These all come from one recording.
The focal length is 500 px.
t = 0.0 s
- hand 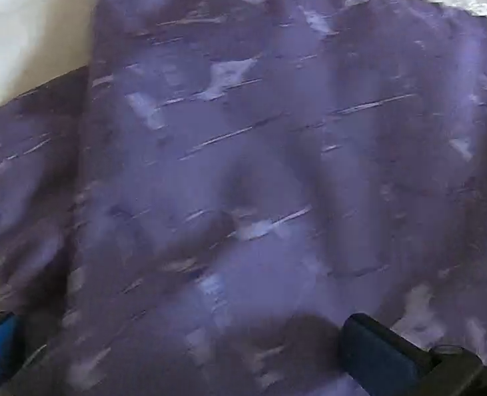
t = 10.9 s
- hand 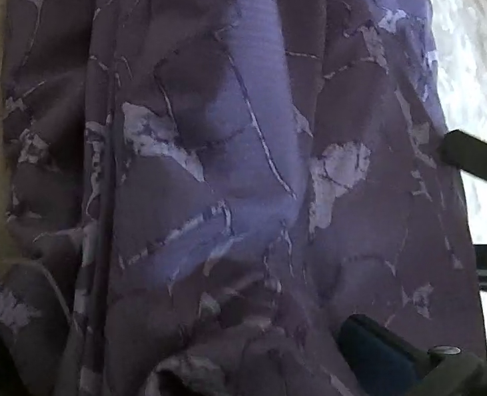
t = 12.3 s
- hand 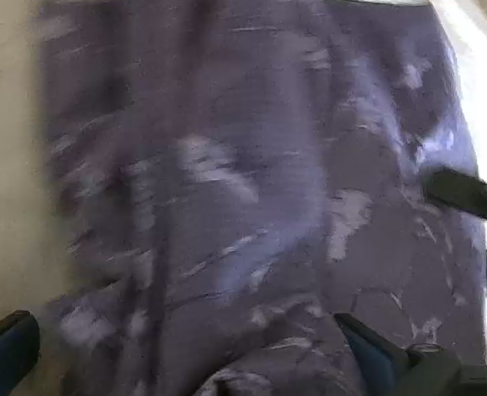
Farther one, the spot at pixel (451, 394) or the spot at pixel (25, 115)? spot at pixel (25, 115)
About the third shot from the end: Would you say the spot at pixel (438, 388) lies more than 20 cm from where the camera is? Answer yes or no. No
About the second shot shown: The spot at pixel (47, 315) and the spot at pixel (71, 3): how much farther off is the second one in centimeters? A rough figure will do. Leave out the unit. 4
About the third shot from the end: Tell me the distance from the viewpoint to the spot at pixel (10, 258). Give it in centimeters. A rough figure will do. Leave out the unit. 14
